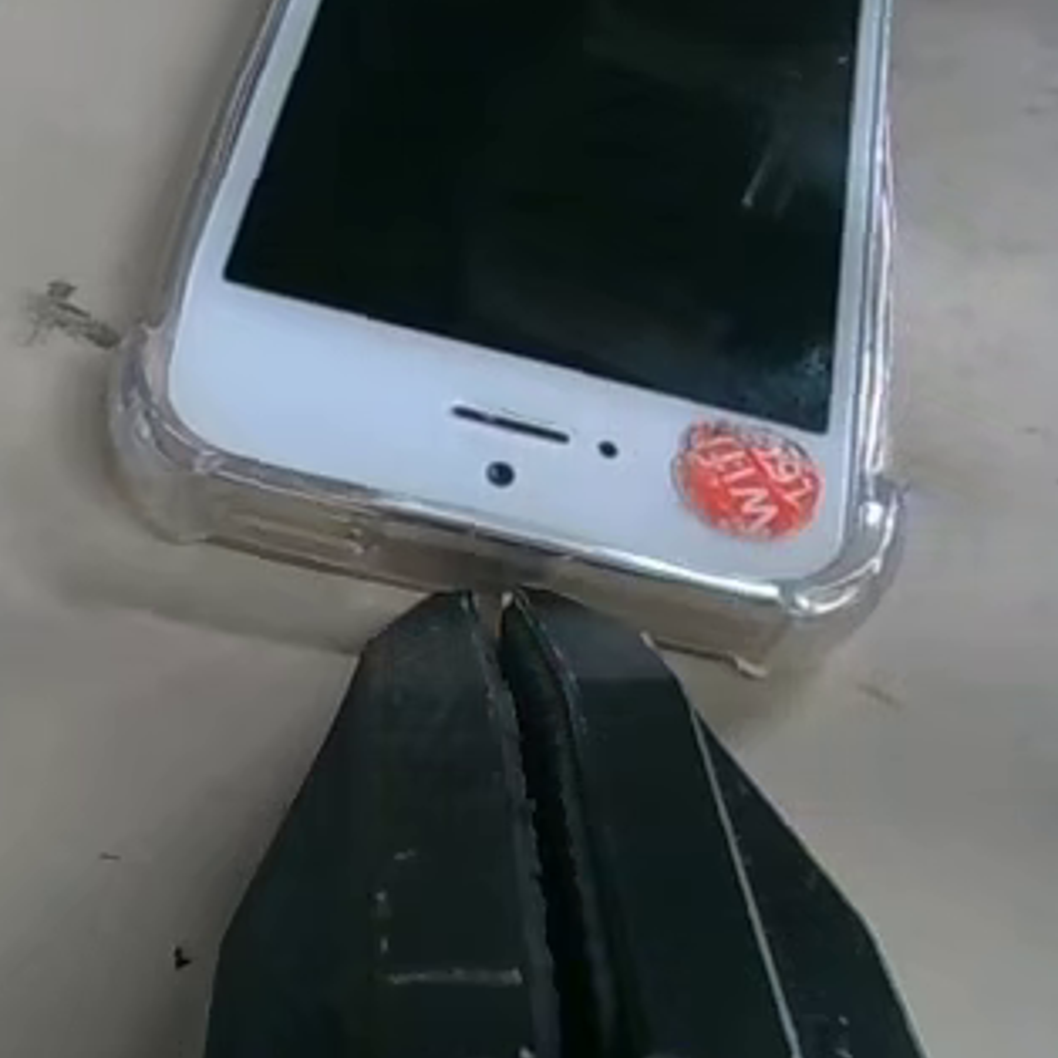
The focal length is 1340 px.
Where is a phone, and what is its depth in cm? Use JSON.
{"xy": [527, 271], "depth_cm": 10.9}
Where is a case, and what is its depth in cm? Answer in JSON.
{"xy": [190, 490], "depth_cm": 9.8}
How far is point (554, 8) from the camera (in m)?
0.12
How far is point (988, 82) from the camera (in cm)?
13.7
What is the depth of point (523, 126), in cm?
11.7
